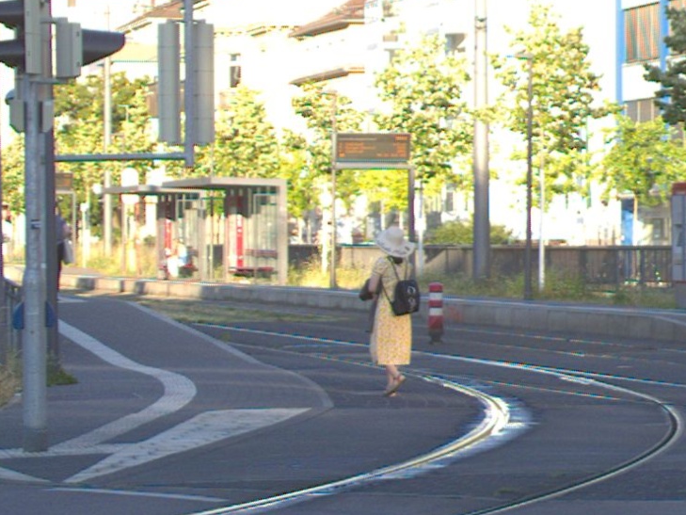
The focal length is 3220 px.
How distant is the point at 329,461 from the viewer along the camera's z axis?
20.8 metres

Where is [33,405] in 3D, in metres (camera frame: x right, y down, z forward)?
(-2.64, 1.25, 27.76)

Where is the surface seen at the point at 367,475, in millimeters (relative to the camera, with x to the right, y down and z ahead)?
(148, 1333, 19834)

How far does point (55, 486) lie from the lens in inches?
767

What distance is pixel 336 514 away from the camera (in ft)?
56.2

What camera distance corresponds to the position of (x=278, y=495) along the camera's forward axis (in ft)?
60.4

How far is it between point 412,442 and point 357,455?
1.10 meters

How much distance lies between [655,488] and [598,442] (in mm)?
4028

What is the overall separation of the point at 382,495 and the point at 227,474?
207 cm

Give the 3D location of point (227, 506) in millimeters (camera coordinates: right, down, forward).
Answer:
(-636, 1366, 17906)

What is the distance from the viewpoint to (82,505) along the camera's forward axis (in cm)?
1812

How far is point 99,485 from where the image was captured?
62.8 ft

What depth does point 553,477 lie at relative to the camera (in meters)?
19.5

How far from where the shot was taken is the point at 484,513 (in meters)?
17.2

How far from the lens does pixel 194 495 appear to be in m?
18.5

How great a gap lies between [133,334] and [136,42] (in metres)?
19.0
